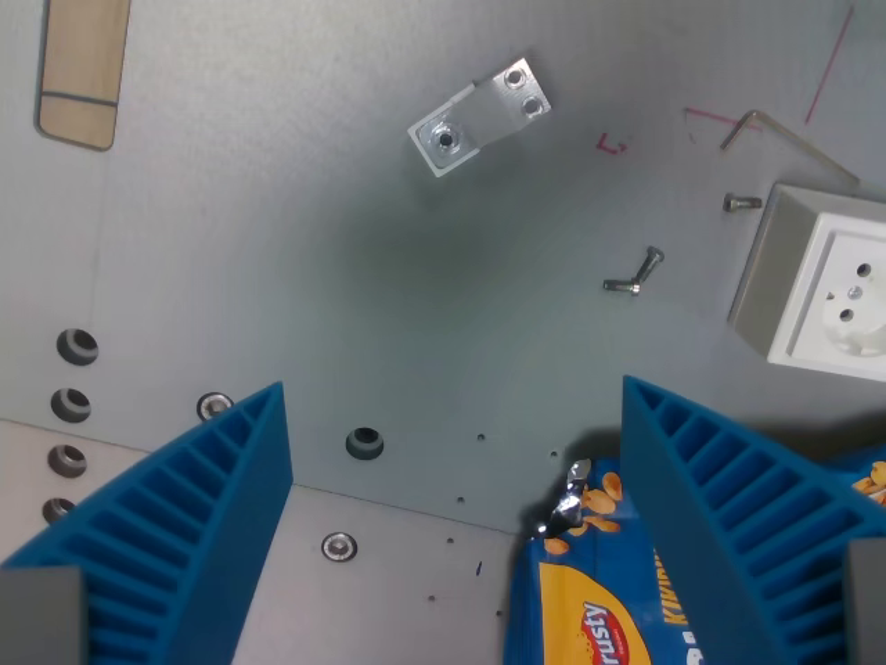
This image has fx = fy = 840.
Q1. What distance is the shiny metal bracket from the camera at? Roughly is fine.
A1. Approximately 292mm.

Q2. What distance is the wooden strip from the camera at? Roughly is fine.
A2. Approximately 298mm.

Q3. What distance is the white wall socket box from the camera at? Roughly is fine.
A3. Approximately 293mm.

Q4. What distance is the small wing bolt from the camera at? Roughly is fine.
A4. Approximately 331mm.

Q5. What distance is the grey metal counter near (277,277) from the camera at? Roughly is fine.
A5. Approximately 330mm.

